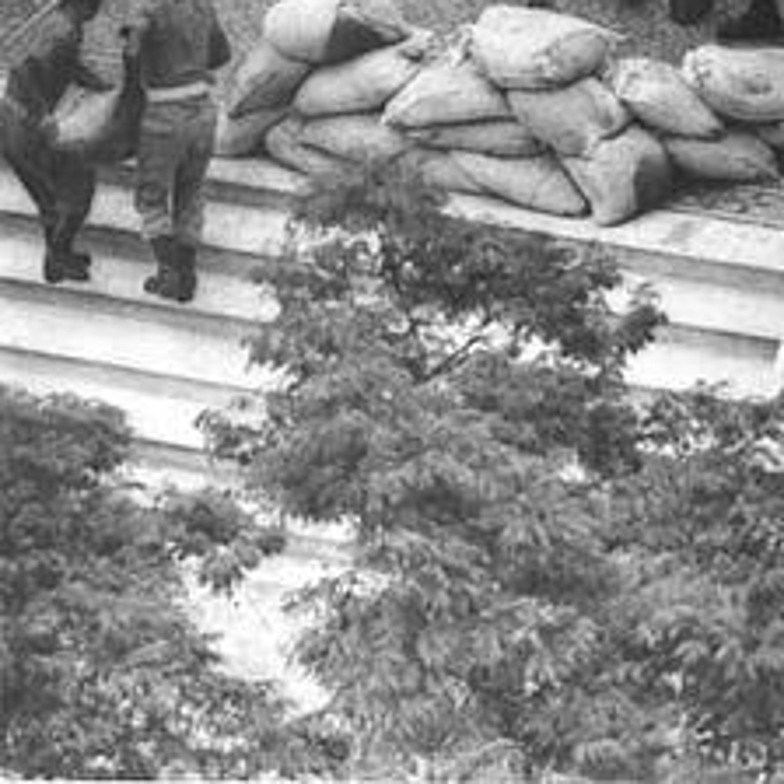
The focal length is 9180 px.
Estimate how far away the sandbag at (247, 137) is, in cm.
4118.8
